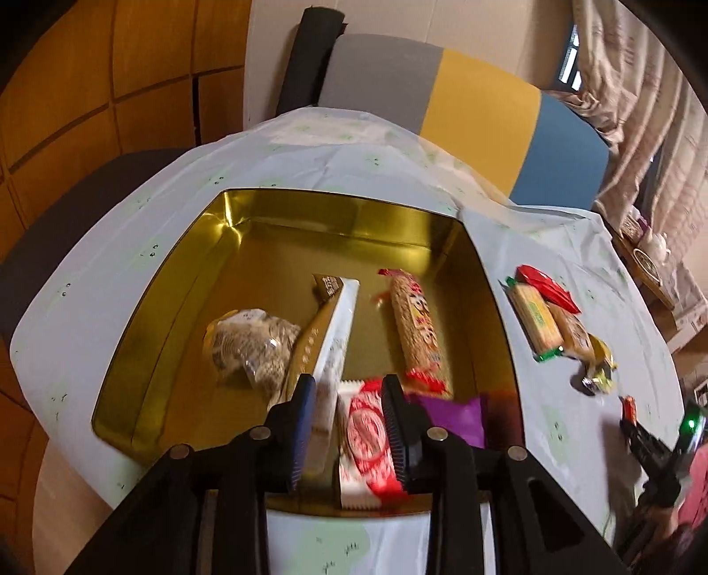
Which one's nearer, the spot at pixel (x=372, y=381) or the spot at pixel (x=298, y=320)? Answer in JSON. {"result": "spot at pixel (x=372, y=381)"}
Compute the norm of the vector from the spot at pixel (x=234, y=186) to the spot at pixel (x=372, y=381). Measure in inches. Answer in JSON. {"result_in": 13.2}
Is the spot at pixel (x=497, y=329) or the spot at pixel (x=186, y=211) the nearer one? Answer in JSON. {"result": "spot at pixel (x=497, y=329)"}
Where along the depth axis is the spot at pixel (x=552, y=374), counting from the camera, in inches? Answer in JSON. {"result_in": 9.3}
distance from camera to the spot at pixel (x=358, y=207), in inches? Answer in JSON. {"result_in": 11.0}
